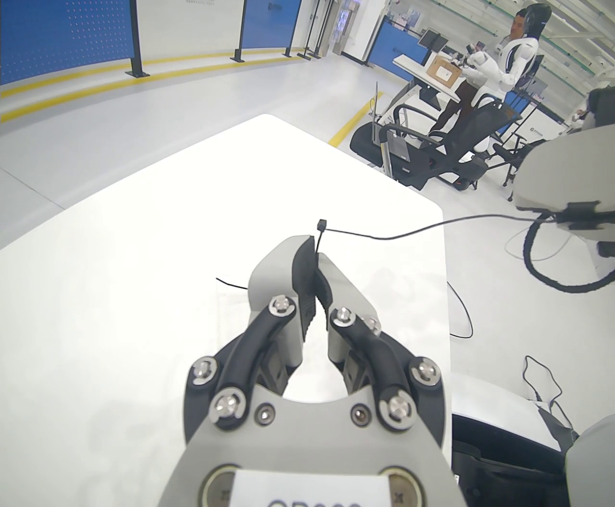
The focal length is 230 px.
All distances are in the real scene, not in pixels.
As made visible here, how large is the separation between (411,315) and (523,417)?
0.629 metres

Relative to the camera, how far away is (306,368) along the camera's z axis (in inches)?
10.75

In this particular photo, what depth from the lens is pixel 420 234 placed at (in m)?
0.534

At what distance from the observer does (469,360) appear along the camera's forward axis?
123.6cm

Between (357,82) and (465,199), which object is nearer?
(465,199)

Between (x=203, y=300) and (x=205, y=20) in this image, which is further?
(x=205, y=20)

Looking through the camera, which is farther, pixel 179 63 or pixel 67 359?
pixel 179 63

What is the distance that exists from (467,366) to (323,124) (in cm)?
238.3

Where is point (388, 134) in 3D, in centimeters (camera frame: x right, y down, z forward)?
(34.7, -55.3, 105.3)

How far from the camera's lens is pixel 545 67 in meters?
3.688

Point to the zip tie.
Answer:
(321, 226)

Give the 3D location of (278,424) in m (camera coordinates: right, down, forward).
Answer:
(-0.010, 0.046, 0.060)

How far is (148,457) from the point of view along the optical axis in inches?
7.03

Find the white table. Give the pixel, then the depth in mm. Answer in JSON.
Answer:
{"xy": [143, 230], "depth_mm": 307}

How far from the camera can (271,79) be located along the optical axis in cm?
264.5

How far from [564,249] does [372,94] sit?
341.1 centimetres

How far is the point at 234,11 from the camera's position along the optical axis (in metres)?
2.211

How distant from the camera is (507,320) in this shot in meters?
1.530

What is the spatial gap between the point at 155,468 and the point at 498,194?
3.706m
